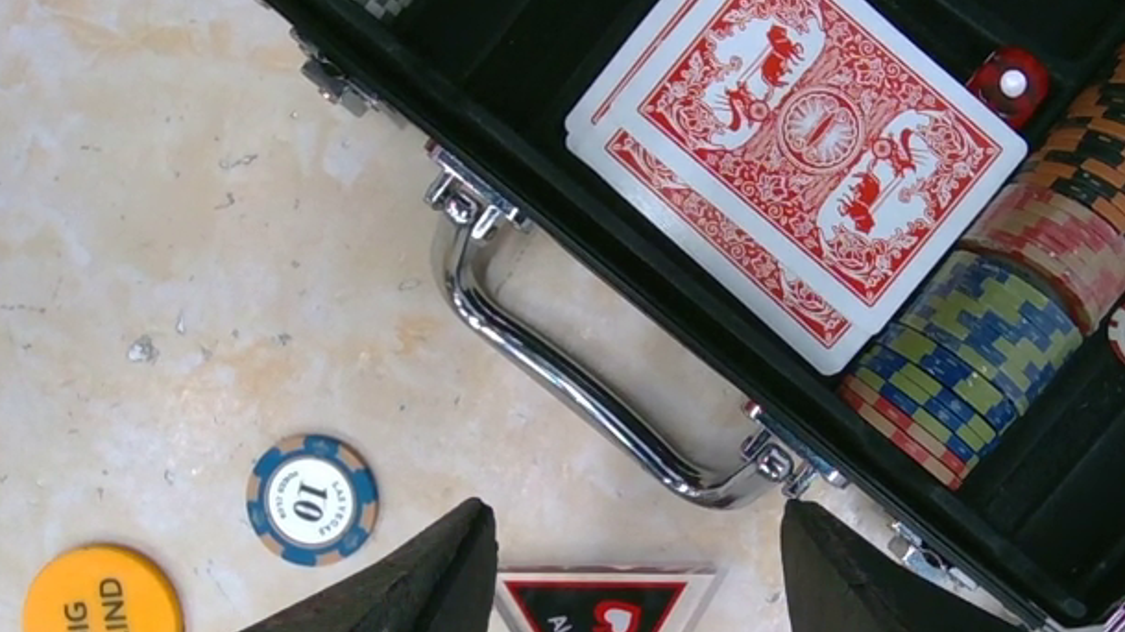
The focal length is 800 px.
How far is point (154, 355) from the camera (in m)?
0.241
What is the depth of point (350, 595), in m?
0.097
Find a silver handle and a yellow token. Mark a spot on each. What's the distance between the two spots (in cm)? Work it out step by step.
Silver handle: pixel (719, 490), depth ≈ 22.7 cm
Yellow token: pixel (100, 612), depth ≈ 24.4 cm
Difference across the image ≈ 19.4 cm
Depth difference = 24.4 − 22.7 = 1.7 cm
Total distance = √(difference across the image² + depth difference²) = √(19.4² + 1.7²) = 19.5 cm
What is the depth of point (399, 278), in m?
0.237
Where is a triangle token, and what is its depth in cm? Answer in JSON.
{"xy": [601, 621], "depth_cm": 24.1}
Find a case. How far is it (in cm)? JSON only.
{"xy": [1079, 518], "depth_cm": 22.3}
